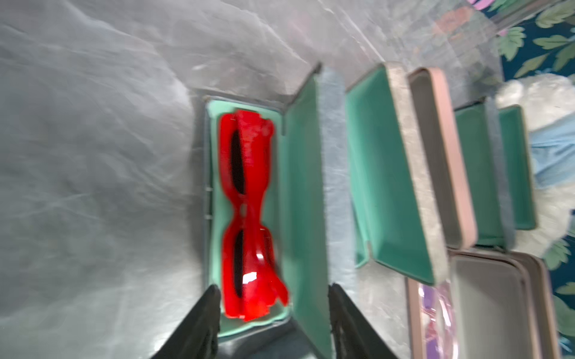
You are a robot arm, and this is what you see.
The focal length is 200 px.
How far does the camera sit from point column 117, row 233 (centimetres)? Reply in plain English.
Depth: 13.0 cm.

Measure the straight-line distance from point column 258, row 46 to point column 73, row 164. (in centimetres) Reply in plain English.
Around 16.8 cm, point to point.

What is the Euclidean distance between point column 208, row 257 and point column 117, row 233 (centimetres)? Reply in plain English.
About 5.9 cm, straight-line.

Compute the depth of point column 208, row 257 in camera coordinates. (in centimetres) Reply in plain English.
Around 14.7 cm.

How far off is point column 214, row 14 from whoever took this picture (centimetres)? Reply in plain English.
About 17.6 cm from the camera.

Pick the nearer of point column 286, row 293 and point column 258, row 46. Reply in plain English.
Point column 286, row 293 is closest.

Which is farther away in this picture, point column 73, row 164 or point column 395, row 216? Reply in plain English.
Point column 395, row 216, it's more distant.

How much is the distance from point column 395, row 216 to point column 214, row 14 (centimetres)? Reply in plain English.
~22.5 cm

